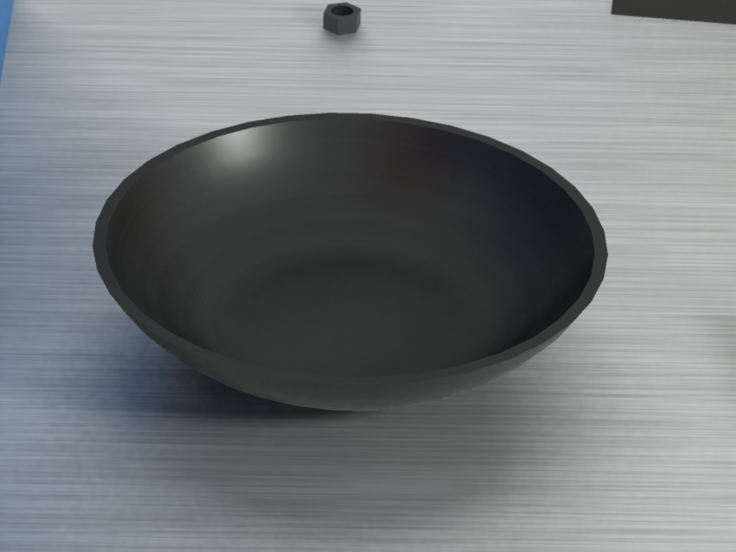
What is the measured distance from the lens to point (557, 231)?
0.663 metres

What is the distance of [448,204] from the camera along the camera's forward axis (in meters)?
0.685

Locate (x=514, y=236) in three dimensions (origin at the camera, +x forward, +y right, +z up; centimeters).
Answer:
(67.2, 3.5, 0.9)

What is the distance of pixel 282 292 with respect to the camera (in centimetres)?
66.6

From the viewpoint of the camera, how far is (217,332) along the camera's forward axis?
2.135 feet

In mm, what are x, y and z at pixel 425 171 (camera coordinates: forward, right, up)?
(689, 14, 26)

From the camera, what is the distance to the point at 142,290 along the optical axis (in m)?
0.645

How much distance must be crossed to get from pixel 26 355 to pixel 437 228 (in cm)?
10.7

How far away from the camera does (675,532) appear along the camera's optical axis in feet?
1.962

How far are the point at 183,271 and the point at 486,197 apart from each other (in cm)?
7.7

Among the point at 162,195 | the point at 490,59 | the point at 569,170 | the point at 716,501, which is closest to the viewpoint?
the point at 716,501

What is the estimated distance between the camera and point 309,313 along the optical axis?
65.8 cm

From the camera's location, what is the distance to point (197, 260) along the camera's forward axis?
2.194 feet

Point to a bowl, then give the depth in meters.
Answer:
(349, 257), 0.680 meters

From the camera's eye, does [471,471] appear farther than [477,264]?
No

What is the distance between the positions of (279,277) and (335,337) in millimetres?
29

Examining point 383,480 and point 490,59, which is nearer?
point 383,480

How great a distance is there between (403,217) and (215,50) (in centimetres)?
11.4
